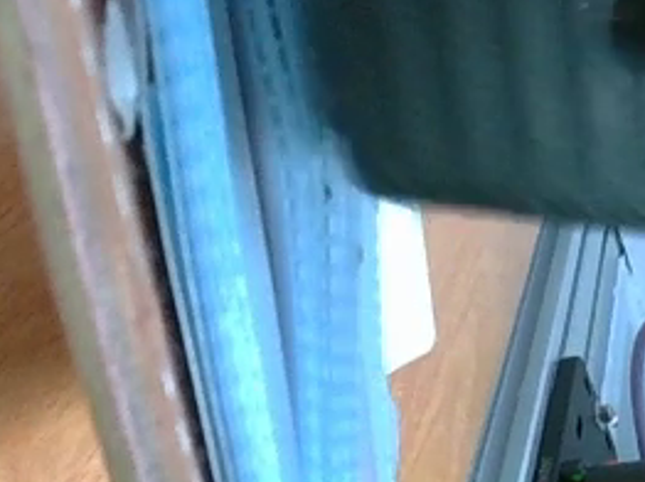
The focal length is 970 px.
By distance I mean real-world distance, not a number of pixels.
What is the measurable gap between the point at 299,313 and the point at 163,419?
0.016m

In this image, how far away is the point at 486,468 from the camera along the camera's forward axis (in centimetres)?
35.8

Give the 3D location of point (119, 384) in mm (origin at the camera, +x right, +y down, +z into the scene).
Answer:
(-12, 9, 58)

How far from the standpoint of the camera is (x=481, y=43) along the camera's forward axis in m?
0.060

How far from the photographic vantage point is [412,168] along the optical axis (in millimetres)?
62

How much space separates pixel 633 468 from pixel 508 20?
14.37 inches

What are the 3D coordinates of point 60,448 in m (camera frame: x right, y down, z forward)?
(-0.048, 0.038, 0.171)

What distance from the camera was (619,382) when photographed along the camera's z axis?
1.848 feet

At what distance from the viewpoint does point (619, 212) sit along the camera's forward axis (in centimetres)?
6.2

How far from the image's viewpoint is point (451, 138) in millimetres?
62

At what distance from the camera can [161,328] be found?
0.058 metres

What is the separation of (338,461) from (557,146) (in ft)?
0.102

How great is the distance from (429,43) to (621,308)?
0.596 m

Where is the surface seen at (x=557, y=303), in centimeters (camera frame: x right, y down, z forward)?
(12.0, 3.3, 49.6)

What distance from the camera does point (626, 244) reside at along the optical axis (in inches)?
26.90

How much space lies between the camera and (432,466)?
31.5 centimetres

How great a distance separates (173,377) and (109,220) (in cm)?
1.1
